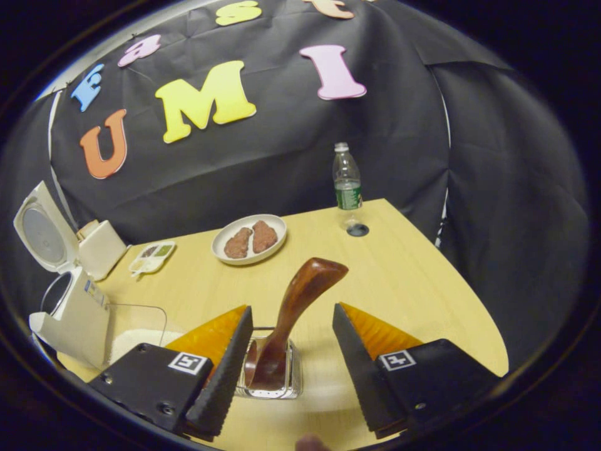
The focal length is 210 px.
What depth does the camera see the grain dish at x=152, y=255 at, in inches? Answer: Approximately 20.1 inches
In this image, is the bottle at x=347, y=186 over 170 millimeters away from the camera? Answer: Yes
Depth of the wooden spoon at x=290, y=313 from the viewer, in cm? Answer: Approximately 13.5 centimeters
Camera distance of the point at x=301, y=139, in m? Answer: Approximately 0.604 meters
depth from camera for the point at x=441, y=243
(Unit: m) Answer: Approximately 0.812 meters
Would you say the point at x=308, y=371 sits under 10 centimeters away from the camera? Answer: No
